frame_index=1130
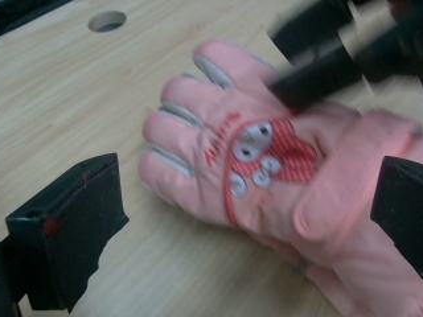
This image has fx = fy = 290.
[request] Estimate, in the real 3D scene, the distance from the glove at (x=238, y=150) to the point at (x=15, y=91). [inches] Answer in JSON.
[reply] {"answer_in": 11.1}
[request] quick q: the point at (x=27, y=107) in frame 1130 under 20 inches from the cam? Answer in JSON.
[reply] {"answer": true}
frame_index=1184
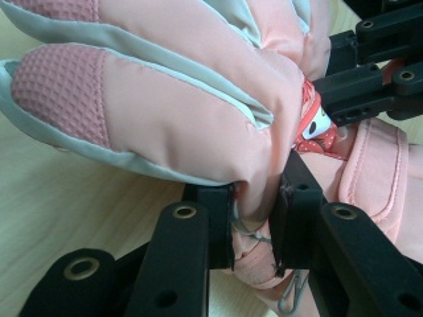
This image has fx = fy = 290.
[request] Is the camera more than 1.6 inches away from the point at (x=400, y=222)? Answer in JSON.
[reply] {"answer": true}
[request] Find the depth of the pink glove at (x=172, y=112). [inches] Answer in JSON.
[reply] {"answer_in": 2.8}
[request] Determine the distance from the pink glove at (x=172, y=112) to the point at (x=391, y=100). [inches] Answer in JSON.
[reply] {"answer_in": 3.4}
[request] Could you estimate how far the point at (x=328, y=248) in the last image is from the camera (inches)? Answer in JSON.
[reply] {"answer_in": 2.5}
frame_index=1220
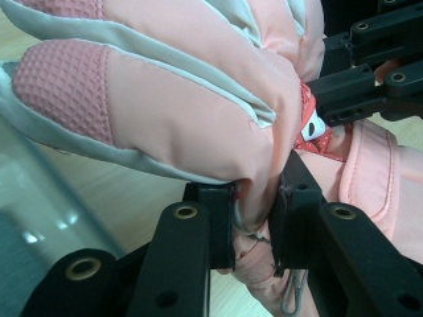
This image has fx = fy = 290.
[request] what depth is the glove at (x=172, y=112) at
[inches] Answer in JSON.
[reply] {"answer_in": 2.9}
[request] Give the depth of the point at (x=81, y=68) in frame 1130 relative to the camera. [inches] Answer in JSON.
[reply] {"answer_in": 12.7}
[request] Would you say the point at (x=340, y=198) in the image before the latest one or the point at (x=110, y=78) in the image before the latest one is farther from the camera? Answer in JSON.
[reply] {"answer": "point at (x=340, y=198) in the image before the latest one"}
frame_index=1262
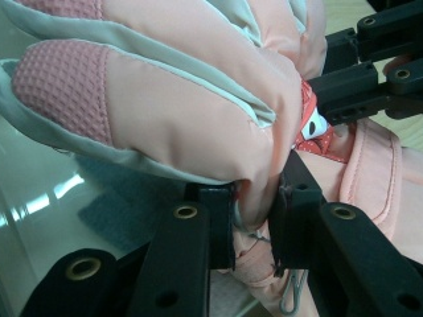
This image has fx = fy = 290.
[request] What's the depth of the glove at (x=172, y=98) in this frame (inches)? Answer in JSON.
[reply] {"answer_in": 2.9}
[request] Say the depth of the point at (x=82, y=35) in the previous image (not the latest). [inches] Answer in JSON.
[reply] {"answer_in": 2.7}
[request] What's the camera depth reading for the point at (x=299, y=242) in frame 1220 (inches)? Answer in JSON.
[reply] {"answer_in": 3.1}
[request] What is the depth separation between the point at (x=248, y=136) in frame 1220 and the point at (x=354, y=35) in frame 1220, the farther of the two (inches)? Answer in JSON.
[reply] {"answer_in": 2.2}
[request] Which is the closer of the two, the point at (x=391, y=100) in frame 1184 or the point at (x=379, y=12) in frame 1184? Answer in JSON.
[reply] {"answer": "point at (x=391, y=100) in frame 1184"}
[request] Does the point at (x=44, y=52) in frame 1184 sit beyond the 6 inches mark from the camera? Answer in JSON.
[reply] {"answer": false}
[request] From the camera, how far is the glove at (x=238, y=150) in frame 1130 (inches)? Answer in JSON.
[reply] {"answer_in": 5.9}
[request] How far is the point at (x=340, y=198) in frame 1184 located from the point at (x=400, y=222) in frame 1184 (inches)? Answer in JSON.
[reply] {"answer_in": 0.8}
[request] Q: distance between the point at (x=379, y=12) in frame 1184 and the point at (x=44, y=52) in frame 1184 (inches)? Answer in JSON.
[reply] {"answer_in": 5.9}
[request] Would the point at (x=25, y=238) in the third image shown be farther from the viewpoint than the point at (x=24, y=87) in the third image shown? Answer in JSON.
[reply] {"answer": true}
